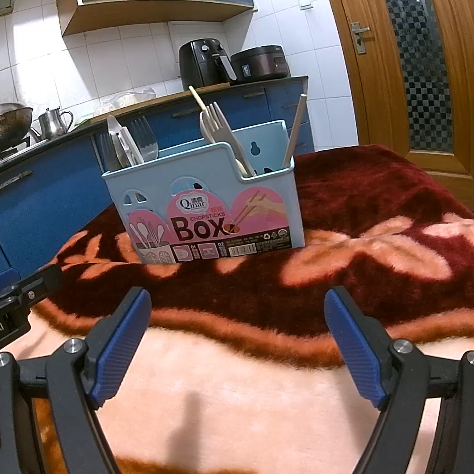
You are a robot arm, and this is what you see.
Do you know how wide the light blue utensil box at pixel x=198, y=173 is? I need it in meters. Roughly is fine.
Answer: 0.13 m
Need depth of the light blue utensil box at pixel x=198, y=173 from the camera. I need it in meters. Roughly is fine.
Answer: 0.24 m
